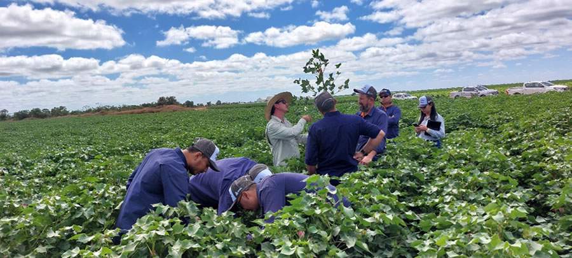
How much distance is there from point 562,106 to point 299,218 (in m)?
15.2

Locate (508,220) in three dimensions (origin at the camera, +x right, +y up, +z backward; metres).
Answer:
(1.45, -0.60, -2.37)

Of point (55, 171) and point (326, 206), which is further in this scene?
point (55, 171)

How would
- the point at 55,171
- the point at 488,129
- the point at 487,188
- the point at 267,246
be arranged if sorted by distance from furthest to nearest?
the point at 488,129 → the point at 55,171 → the point at 487,188 → the point at 267,246

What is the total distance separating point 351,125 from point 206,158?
5.75 ft

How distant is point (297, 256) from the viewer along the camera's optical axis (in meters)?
2.11

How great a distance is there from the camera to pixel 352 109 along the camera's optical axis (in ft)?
76.6

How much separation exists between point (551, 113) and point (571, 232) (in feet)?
33.0

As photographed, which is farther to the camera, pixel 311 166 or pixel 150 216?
pixel 311 166

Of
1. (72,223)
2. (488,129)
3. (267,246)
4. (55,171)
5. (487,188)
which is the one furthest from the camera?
(488,129)

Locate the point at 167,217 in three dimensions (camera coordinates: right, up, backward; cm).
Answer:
(-89, -66, -273)

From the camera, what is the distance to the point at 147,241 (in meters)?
2.21

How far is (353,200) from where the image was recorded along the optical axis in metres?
2.97

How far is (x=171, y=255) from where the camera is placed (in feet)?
6.98

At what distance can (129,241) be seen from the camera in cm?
225

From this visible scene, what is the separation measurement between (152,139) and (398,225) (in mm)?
12341

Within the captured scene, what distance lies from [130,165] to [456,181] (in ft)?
16.9

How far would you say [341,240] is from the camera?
2.31m

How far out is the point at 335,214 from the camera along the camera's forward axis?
8.26ft

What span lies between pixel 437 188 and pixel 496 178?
0.84 meters

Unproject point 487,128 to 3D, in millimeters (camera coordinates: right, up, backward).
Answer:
(6979, 22, -12570)

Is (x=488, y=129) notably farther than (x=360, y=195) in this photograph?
Yes

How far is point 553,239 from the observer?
2.81 meters
